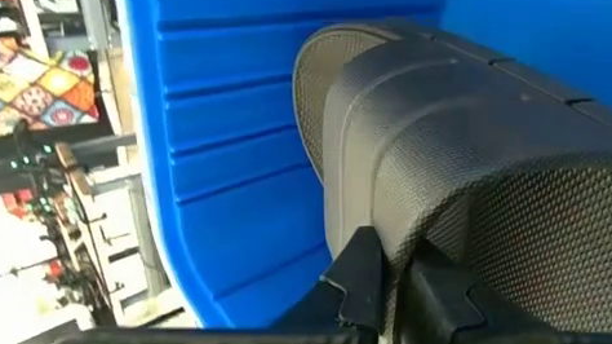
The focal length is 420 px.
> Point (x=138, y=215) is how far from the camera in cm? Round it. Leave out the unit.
322
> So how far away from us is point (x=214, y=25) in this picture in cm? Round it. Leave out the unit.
17
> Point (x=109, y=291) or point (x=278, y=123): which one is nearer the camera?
point (x=278, y=123)
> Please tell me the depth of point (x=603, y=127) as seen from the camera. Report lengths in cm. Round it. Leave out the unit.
9
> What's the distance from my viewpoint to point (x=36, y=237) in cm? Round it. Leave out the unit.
343
